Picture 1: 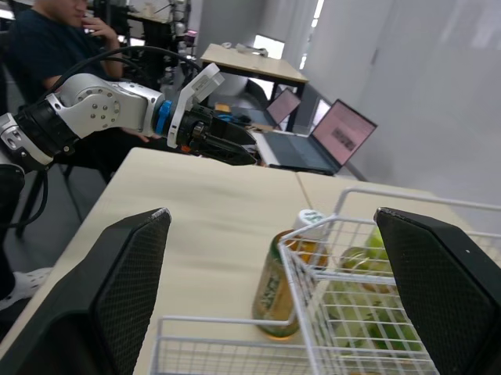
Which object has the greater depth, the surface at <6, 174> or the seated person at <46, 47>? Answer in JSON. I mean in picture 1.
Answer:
{"estimate": "seated person at <46, 47>"}
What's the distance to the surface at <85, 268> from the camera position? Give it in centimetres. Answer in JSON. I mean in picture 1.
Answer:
{"estimate_cm": 6.3}
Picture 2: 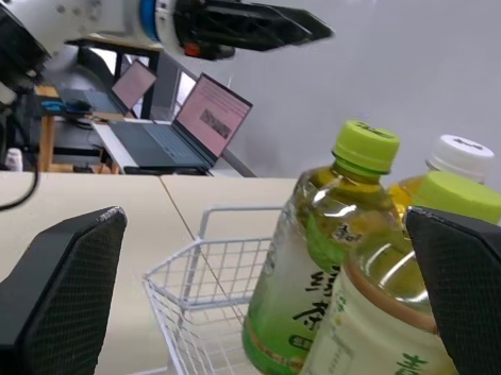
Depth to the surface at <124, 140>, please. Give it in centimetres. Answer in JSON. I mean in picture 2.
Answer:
{"estimate_cm": 113.3}
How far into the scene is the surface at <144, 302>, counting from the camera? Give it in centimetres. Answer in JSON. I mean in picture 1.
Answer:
{"estimate_cm": 7.7}
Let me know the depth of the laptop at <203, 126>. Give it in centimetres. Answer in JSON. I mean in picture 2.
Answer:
{"estimate_cm": 120.7}
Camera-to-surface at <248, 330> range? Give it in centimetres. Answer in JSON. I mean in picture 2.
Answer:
{"estimate_cm": 26.9}
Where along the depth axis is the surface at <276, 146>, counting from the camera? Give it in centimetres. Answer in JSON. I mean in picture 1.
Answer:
{"estimate_cm": 113.9}
